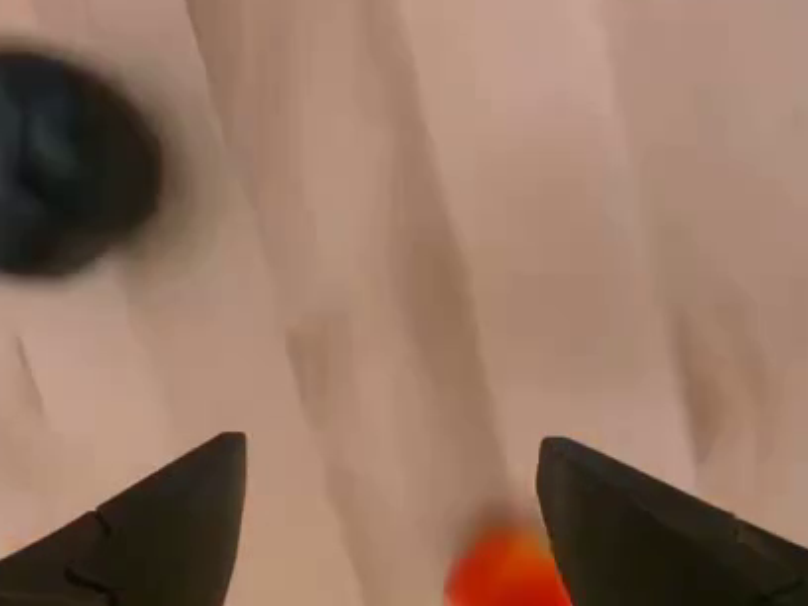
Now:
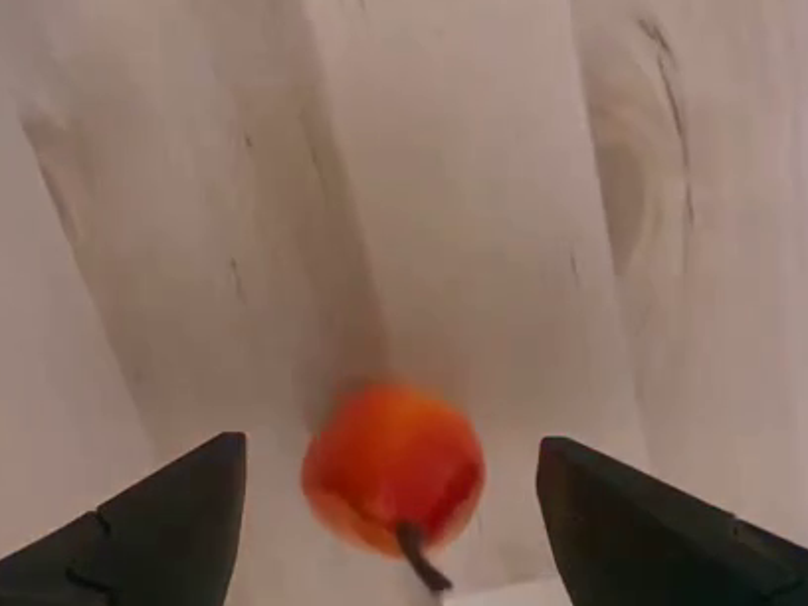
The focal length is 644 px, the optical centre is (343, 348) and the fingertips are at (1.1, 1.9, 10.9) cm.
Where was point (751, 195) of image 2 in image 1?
out of view
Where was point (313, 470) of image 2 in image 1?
[451, 586]
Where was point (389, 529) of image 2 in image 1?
out of view
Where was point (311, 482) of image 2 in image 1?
[448, 595]
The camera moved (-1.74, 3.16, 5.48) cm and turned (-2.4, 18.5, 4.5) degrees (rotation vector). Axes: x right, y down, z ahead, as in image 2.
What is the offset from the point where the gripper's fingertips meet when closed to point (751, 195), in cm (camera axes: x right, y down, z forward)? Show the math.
Same point in image 1: out of view, so can't triangulate
Estimated depth: about 11.1 cm
Right of the camera = (x - centre x) * depth / focal length = (751 - 343) * 11.1 / 644 = 7.0 cm
Down from the camera = (y - centre y) * depth / focal length = (195 - 348) * 11.1 / 644 = -2.6 cm
Offset = (right, down, depth) - fingertips = (7.0, -2.6, 11.1) - (1.1, 1.9, 10.9) = (5.9, -4.5, 0.2) cm
Is that point where the fingertips would close? no
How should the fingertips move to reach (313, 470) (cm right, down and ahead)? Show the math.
Same point in image 1: (451, 586)
Lens distortion: small
Corrected for the turn = (451, 586) rotated by (2.4, -18.5, -4.5) degrees = (258, 553)
Shift in y = 553 - 470 = 83 px
Pixels from centre = 553 - 348 = 205 px
Depth = (focal length * move down - pixels from centre * move ahead) / shift = (644 * 3.16 - 205 * 5.48) / 83 = (2035.04 - 1123.4) / 83 = 911.64 / 83 = 11.0 cm
Right of the camera = (x - centre x) * depth / focal length = (313 - 343) * 11.0 / 644 = -0.5 cm
Down from the camera = (y - centre y) * depth / focal length = (470 - 348) * 11.0 / 644 = 2.1 cm
Offset = (right, down, depth) - fingertips = (-0.5, 2.1, 11.0) - (1.1, 1.9, 10.9) = (-1.6, 0.2, 0.1) cm
Is that point where the fingertips would close? yes
